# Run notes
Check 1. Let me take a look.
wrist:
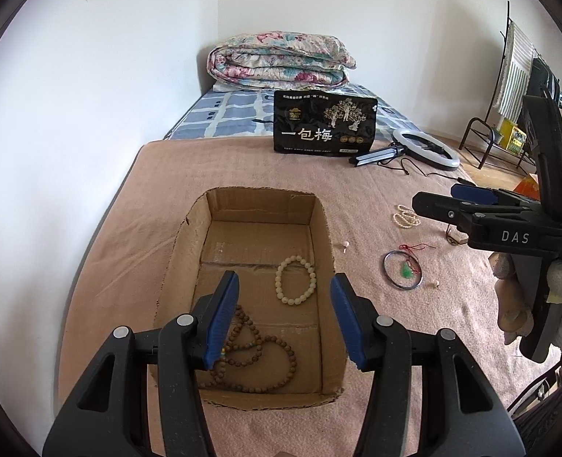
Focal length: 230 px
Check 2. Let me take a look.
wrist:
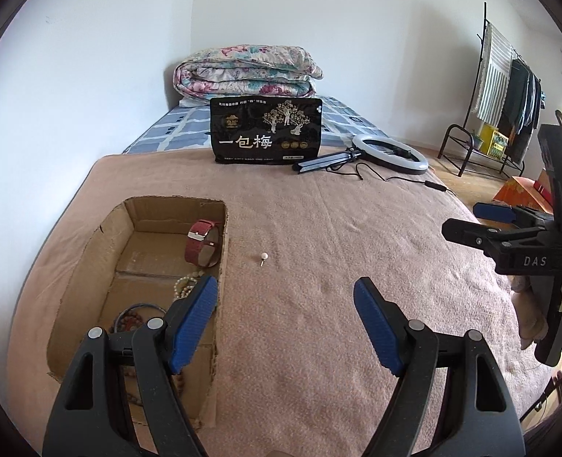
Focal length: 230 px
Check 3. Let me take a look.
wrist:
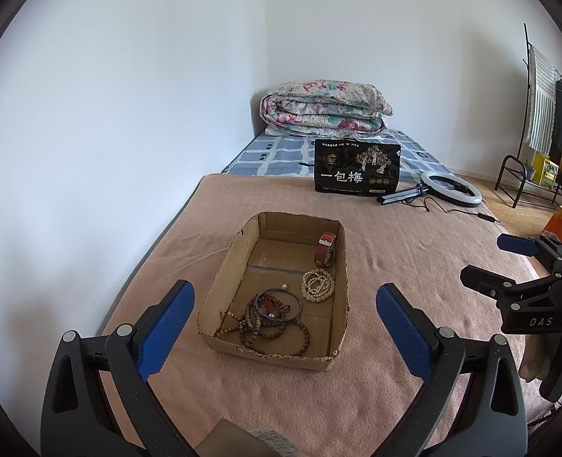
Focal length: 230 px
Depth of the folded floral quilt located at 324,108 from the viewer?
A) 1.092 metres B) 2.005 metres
A)
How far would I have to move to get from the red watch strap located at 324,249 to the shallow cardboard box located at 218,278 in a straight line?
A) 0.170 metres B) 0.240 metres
A)
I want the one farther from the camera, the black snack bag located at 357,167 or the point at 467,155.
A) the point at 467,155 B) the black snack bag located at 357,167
A)
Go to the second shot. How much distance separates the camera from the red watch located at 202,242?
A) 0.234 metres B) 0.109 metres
A)
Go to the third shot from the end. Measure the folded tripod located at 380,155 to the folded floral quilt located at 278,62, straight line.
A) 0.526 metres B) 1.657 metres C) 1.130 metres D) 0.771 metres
D)
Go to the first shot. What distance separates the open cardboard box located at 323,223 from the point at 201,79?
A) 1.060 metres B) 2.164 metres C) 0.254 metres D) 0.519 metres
A)
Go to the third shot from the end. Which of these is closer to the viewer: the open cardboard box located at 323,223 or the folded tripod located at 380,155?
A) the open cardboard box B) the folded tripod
A)
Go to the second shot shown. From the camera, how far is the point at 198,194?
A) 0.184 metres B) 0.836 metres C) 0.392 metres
C)
